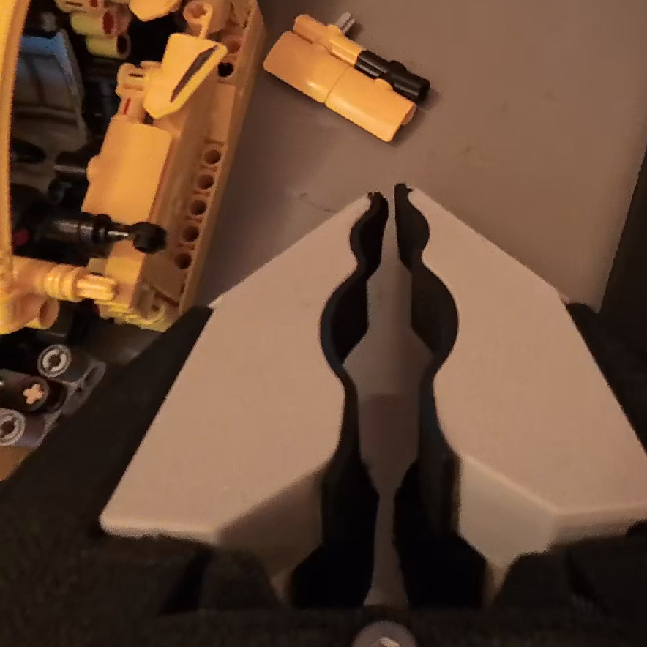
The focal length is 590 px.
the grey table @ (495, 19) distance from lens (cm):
17.8
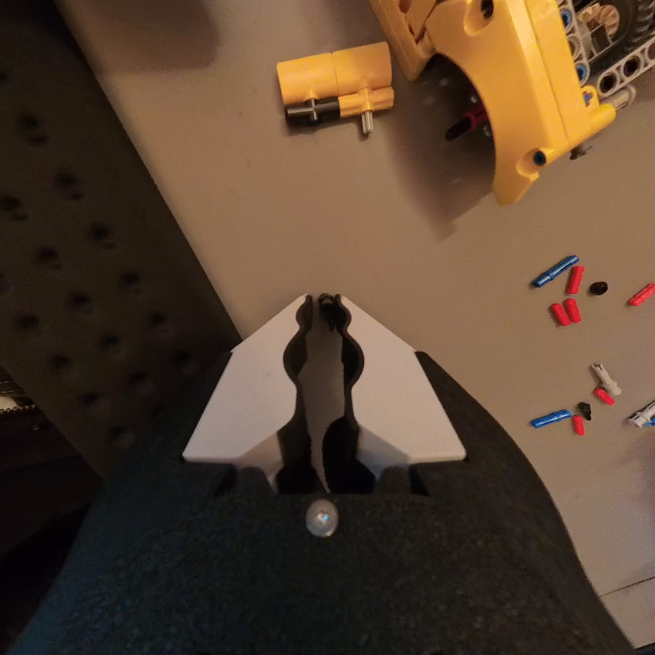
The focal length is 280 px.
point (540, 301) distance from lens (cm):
16.1
